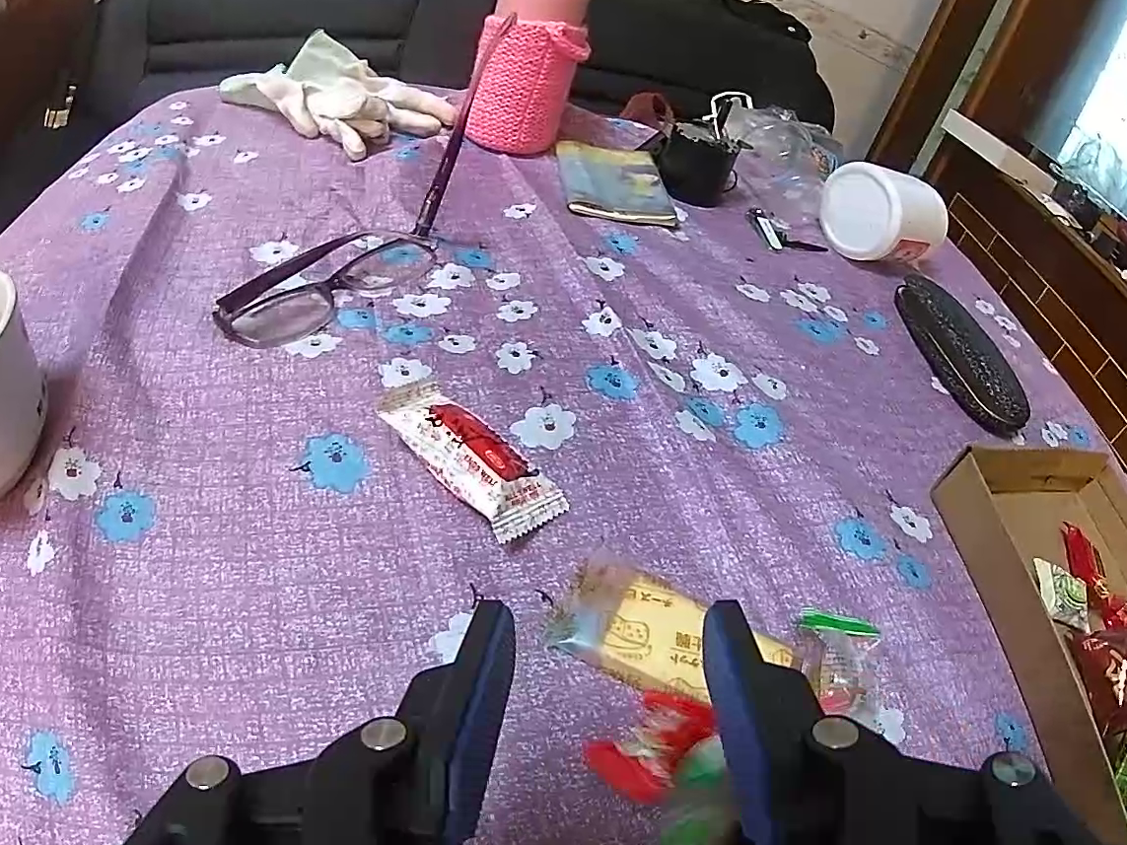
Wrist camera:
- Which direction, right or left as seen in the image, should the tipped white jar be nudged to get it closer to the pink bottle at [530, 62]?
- Left.
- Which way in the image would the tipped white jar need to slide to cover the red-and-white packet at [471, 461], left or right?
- Left.
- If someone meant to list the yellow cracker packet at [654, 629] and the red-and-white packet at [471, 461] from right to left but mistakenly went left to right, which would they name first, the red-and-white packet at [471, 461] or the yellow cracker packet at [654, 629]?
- The red-and-white packet.
